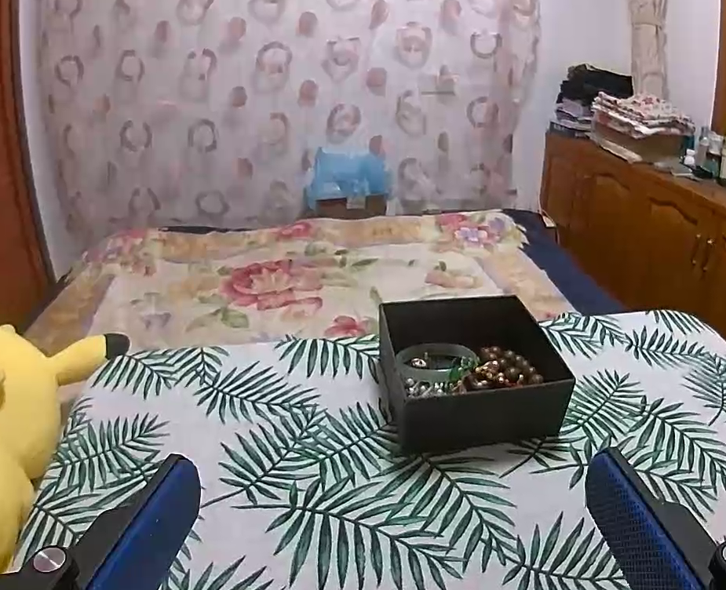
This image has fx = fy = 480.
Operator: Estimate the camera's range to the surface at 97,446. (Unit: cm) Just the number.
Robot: 33.6
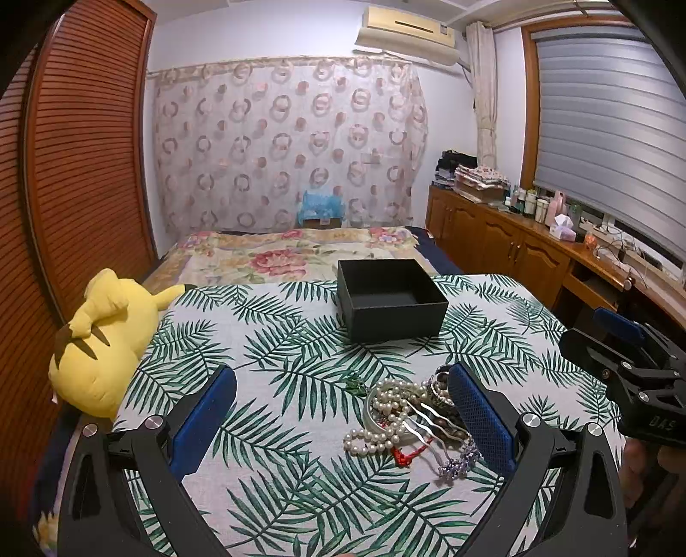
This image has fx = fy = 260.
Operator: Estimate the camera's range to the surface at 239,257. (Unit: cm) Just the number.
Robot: 122.2
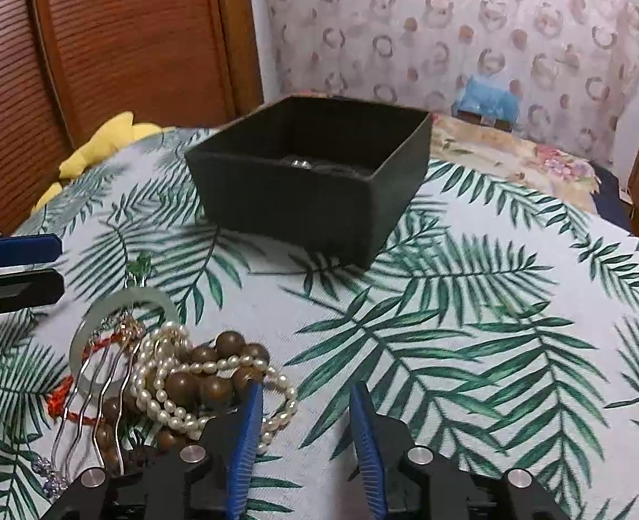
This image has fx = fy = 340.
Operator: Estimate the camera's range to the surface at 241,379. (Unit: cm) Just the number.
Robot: 12.4
